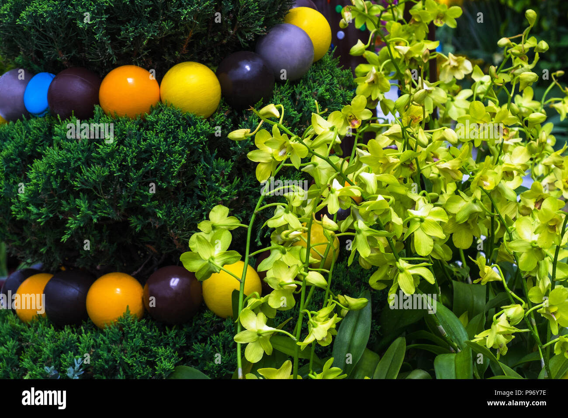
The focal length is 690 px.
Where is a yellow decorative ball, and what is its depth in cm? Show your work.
Position in the image: (226, 287)
Edge pixels: (205, 304), (254, 269)
Size in the image = √((254 − 205)² + (304 − 269)²) = 60 px
Physical size ≈ 8.1 cm
Distance from the camera = focal length × physical size / size in the image = 690 × 8.1 / 60 = 93.2 cm
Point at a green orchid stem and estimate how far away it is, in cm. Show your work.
Position in the image: (244, 277)
Edge pixels: (237, 374), (255, 111)
Size in the image = √((255 − 237)² + (374 − 111)²) = 264 px
Physical size ≈ 29.1 cm
Distance from the camera = focal length × physical size / size in the image = 690 × 29.1 / 264 = 76.1 cm
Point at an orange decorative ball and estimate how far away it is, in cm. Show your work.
Position in the image: (128, 92)
Edge pixels: (98, 96), (159, 86)
Size in the image = √((159 − 98)² + (96 − 86)²) = 62 px
Physical size ≈ 8.1 cm
Distance from the camera = focal length × physical size / size in the image = 690 × 8.1 / 62 = 90.1 cm
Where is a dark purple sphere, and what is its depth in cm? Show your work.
Position in the image: (244, 79)
Edge pixels: (227, 56), (264, 103)
Size in the image = √((264 − 227)² + (103 − 56)²) = 60 px
Physical size ≈ 8.1 cm
Distance from the camera = focal length × physical size / size in the image = 690 × 8.1 / 60 = 93.2 cm
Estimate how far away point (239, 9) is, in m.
0.94
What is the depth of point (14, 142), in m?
0.97
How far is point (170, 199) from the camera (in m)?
0.94
